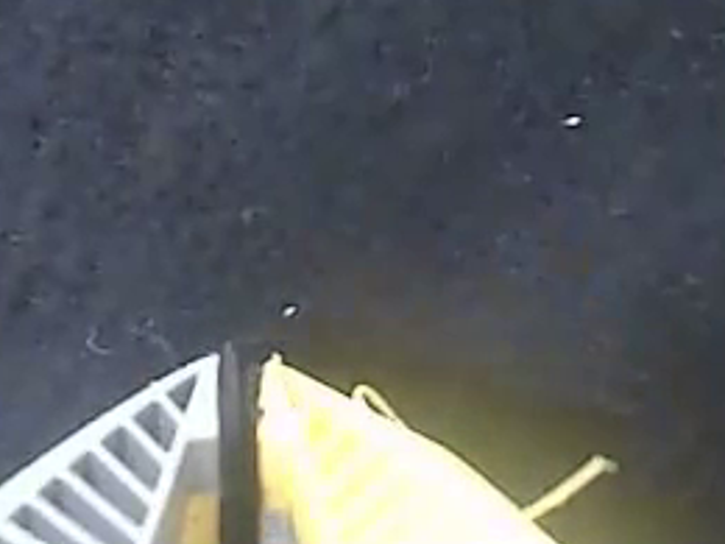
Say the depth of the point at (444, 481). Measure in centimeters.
10.2 cm
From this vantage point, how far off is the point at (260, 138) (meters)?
0.120 m
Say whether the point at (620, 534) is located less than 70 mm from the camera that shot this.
No
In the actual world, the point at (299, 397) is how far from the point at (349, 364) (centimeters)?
0.8 cm
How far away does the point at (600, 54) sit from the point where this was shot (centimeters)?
11.9 cm
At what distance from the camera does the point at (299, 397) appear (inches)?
4.5 in
